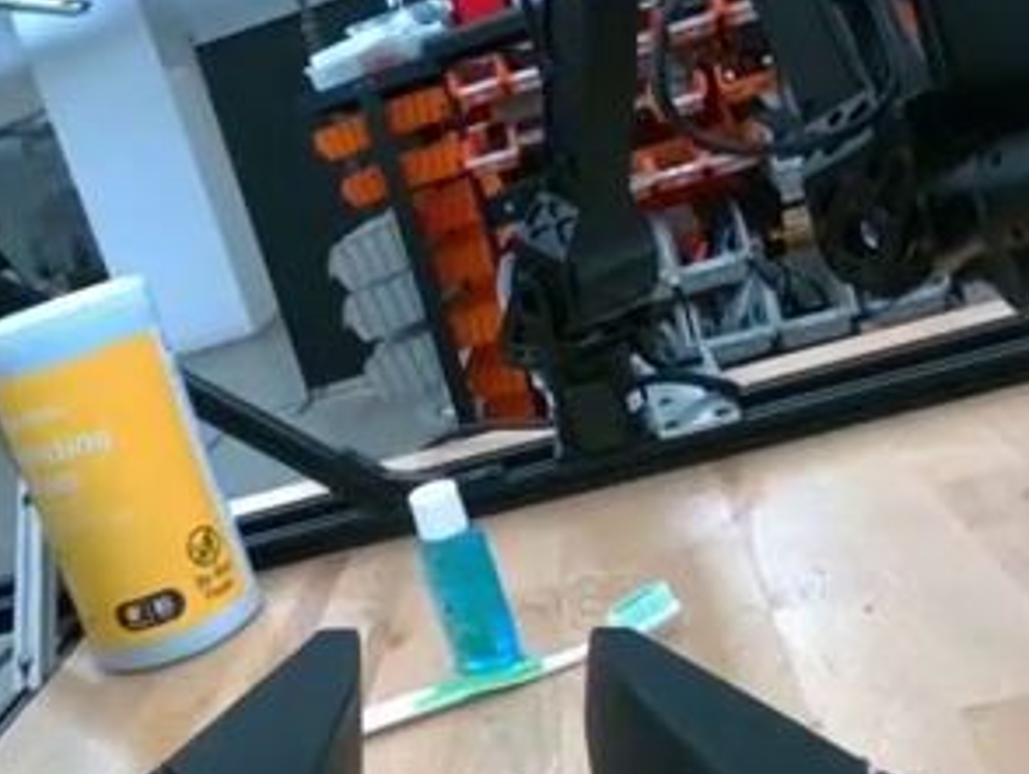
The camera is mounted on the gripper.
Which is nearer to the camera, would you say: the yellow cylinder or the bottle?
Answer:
the bottle
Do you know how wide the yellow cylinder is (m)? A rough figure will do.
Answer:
0.10 metres
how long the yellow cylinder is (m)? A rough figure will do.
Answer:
0.21 metres
